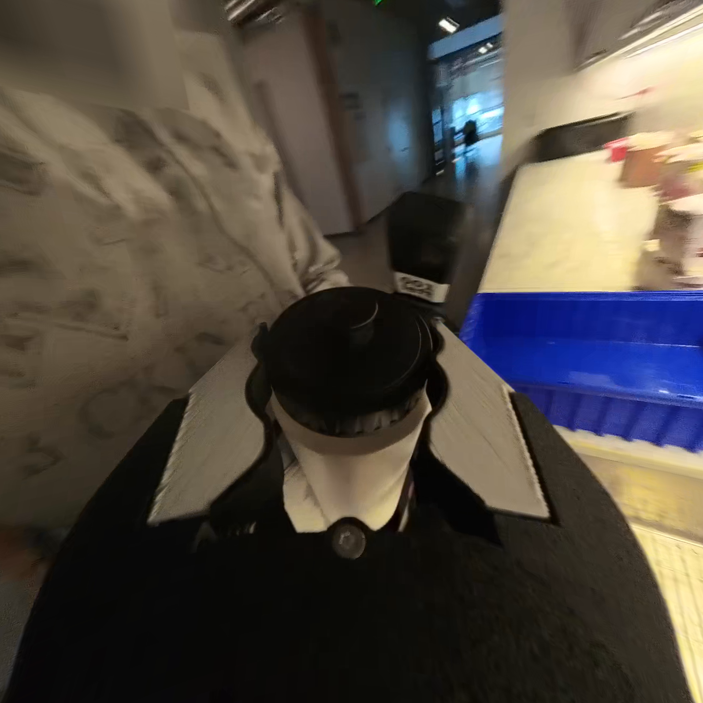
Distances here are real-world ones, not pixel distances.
From the point at (464, 195) to the point at (454, 462) it is two hundred thirteen inches.
From the point at (265, 385) to the point at (60, 362) it is six inches.
From the point at (476, 210) to the point at (158, 179) it is one hundred eighty-seven inches.
The point at (464, 195) is at a depth of one hundred eighty inches.
The estimated depth of the point at (476, 210) from the camera is one hundred sixty-three inches.
With the point at (158, 179) set to zero depth, the point at (186, 32) sits at ninety-two inches.
The distance from the camera to the point at (265, 385) comes out to four inches.
